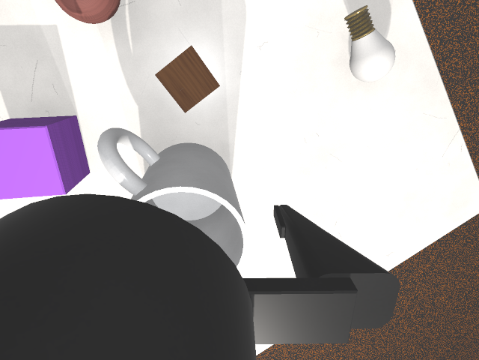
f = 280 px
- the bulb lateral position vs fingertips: Right by 128 mm.
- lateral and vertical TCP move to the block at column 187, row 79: Right by 1 mm, then up by 59 mm.
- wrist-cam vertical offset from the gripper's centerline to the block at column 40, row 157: Up by 13 mm.
